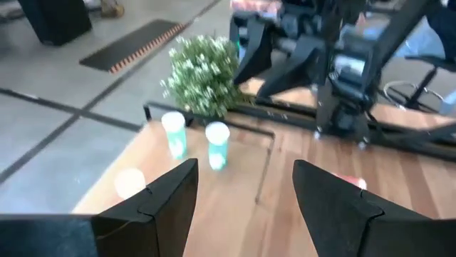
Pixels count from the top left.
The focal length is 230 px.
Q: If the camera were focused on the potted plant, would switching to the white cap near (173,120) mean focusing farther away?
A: No.
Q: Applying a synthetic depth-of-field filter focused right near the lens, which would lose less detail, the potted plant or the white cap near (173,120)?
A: The white cap.
